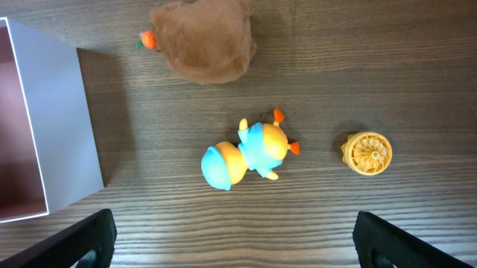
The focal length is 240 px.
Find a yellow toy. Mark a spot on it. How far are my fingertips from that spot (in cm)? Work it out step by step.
Where the fingertips would meet: pixel (235, 222), depth ≈ 9.5 cm
Yellow toy: pixel (367, 149), depth ≈ 27.7 cm
Ahead = object depth - fingertip depth = 27.7 - 9.5 = 18.2 cm
Right of the fingertips ≈ 15.1 cm
Down from the fingertips ≈ -1.6 cm
Distance = sqrt(ahead^2 + right^2 + down^2) = sqrt(18.2^2 + 15.1^2 + (-1.6)^2) = 23.7 cm
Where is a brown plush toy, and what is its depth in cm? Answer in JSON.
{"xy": [201, 36], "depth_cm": 21.7}
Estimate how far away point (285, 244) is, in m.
0.311
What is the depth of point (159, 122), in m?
0.312
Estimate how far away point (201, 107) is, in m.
0.308
